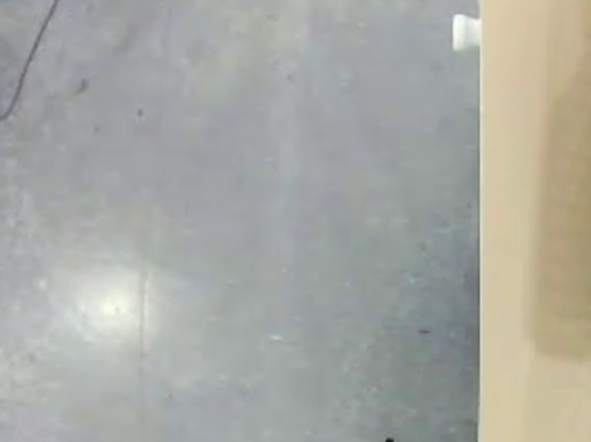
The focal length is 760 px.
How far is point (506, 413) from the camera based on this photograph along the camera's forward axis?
477 millimetres

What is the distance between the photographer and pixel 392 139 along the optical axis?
54.64 inches

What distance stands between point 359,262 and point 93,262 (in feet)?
1.734

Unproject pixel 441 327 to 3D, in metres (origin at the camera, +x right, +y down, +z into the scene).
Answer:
(0.260, 0.192, 1.336)

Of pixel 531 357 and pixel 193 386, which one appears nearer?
pixel 531 357

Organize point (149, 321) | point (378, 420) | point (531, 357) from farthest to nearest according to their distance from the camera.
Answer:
1. point (149, 321)
2. point (378, 420)
3. point (531, 357)

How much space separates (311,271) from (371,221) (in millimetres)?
144

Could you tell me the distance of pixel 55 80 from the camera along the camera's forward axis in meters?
1.534

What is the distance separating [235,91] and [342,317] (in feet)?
1.569

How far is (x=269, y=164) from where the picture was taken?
142.6cm

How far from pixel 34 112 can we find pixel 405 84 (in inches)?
30.28

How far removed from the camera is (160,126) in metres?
1.476

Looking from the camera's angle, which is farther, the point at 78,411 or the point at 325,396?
the point at 78,411

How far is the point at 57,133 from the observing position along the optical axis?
1.520 metres

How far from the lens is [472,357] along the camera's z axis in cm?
132.0

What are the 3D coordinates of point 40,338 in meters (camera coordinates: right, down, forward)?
(-0.525, 0.228, 1.482)

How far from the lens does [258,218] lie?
1419mm

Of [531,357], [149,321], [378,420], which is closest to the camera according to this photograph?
[531,357]

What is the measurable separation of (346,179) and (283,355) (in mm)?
343

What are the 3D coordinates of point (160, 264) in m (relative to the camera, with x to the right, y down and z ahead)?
(-0.262, 0.081, 1.447)

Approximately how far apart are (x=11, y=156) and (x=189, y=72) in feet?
1.390

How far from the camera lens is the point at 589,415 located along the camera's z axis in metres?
0.467
